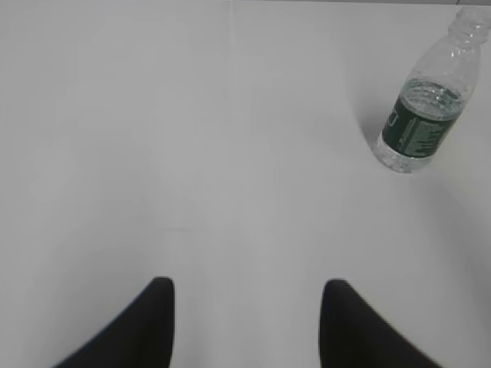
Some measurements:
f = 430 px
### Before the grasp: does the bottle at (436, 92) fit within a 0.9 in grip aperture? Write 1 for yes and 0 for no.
0

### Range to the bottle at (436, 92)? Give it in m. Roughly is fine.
Maybe 0.41 m.

